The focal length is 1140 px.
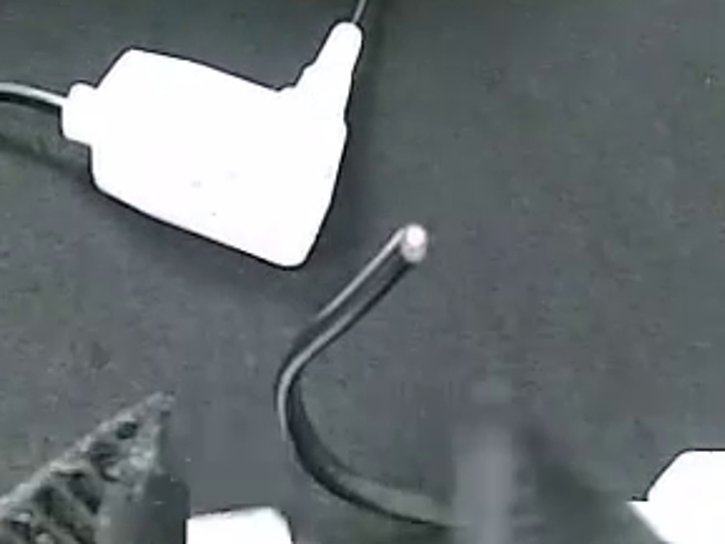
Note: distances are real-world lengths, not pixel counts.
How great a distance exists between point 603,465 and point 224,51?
132 millimetres

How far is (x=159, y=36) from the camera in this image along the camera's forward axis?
10.82 inches

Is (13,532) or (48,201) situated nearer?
(13,532)

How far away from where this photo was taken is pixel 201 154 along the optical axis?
0.23 meters

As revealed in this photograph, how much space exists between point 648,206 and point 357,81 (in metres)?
0.07

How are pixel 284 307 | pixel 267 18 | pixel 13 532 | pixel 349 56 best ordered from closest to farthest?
pixel 13 532 → pixel 284 307 → pixel 349 56 → pixel 267 18

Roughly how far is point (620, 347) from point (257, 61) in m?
0.11

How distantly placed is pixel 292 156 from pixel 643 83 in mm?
114

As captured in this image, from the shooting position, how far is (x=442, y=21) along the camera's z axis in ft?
0.97

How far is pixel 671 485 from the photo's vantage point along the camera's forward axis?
21.4cm

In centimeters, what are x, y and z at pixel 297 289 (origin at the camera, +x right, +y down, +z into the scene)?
(-1.4, 0.4, 23.8)

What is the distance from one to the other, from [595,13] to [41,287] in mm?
168

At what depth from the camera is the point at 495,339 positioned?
0.24 m

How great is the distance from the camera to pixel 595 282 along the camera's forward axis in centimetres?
25.4

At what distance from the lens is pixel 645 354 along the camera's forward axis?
0.801ft

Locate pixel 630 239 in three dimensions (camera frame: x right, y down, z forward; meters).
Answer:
(0.061, -0.007, 0.263)

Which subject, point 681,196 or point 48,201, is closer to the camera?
point 48,201

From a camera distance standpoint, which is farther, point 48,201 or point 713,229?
point 713,229

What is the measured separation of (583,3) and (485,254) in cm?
9.5

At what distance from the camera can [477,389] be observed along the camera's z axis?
9.10 inches

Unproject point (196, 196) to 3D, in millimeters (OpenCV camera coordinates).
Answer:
(-34, -15, 231)

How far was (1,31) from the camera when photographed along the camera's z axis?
0.27m

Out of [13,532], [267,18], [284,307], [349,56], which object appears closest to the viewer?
[13,532]
